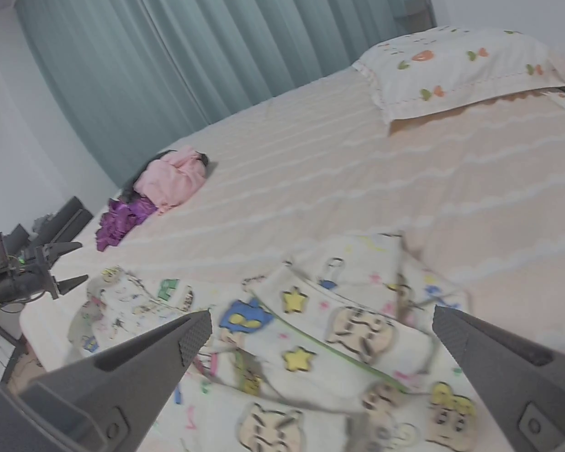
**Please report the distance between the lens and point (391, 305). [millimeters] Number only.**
160

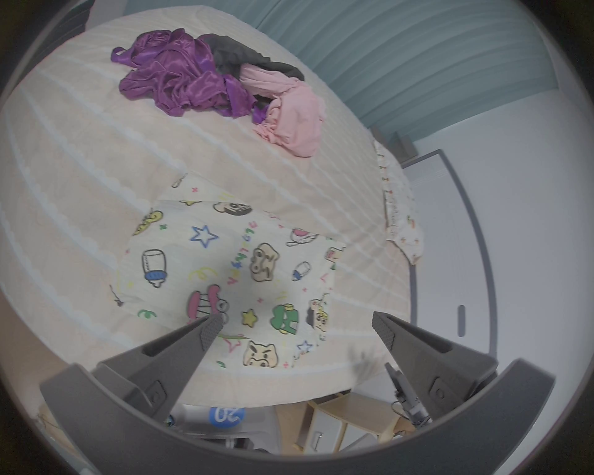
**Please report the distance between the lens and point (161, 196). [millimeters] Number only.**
157

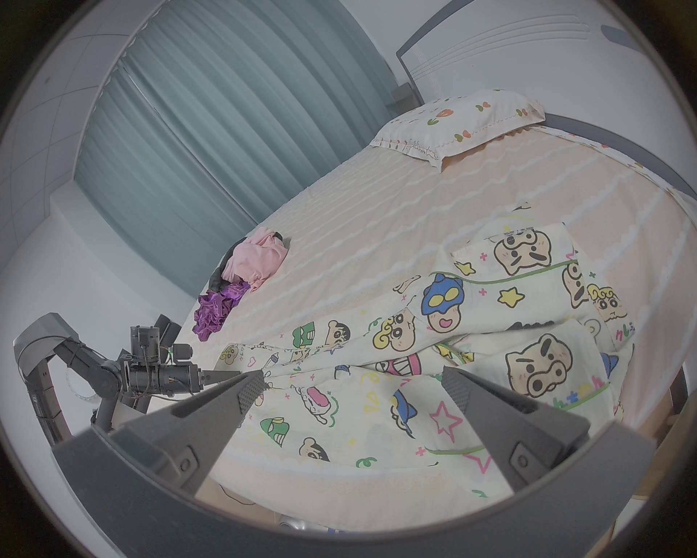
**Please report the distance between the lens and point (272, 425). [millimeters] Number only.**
184

